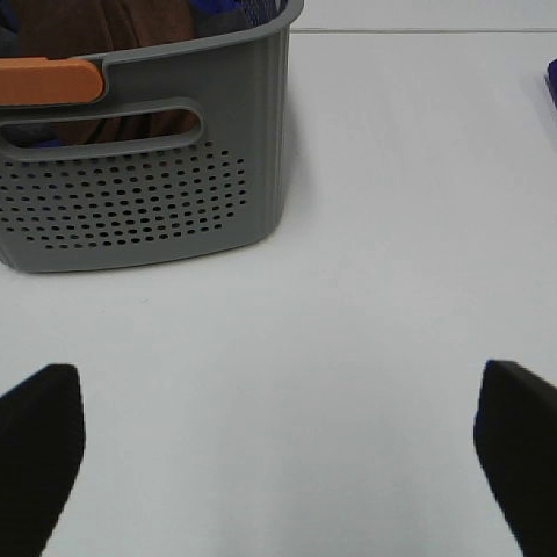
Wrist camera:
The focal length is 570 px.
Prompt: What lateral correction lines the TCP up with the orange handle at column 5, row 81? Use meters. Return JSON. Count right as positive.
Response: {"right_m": -0.14}

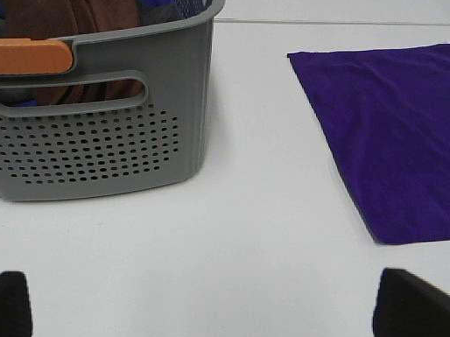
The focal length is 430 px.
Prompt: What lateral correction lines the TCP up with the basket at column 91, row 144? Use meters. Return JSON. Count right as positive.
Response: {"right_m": -0.10}

